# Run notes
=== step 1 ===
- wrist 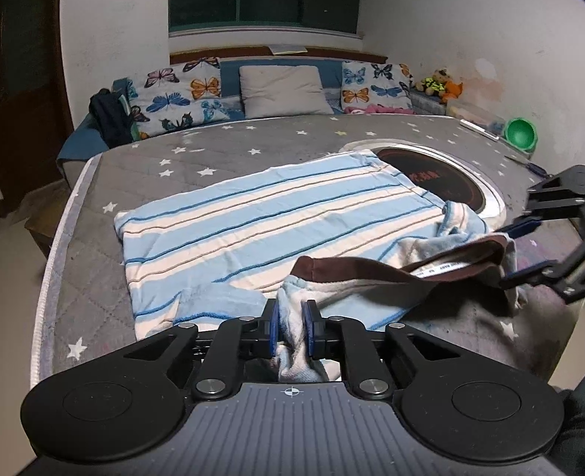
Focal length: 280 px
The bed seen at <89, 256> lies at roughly 248 millimetres from the camera.
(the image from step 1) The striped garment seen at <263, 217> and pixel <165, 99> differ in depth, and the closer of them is the striped garment seen at <263, 217>.
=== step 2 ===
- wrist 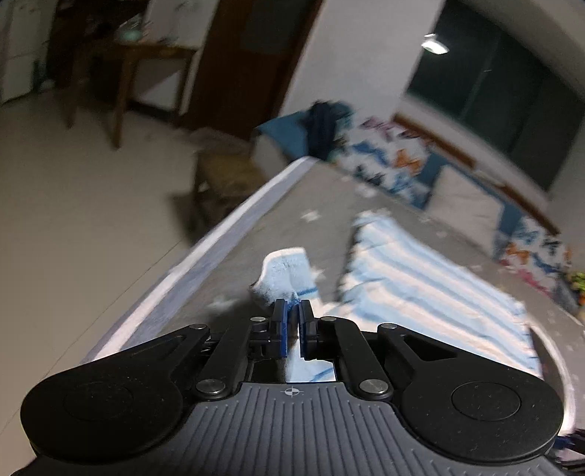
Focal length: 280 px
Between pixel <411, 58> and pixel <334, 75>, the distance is 574 millimetres.
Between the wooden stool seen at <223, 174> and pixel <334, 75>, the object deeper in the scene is pixel <334, 75>.
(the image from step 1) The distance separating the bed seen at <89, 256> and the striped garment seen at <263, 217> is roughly 205 millimetres.
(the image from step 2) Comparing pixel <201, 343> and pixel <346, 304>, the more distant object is pixel <346, 304>.
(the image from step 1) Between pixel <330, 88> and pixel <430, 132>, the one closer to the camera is pixel <430, 132>.
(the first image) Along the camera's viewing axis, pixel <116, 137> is 1020 millimetres out.
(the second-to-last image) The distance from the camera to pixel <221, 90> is 1594 millimetres.
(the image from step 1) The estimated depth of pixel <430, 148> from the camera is 550 millimetres.
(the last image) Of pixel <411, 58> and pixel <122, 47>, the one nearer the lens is pixel <122, 47>.
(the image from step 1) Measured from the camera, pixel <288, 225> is 293 millimetres away.
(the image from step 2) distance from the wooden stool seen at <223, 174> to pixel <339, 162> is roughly 810 millimetres
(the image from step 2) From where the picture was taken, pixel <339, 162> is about 1573 millimetres away.
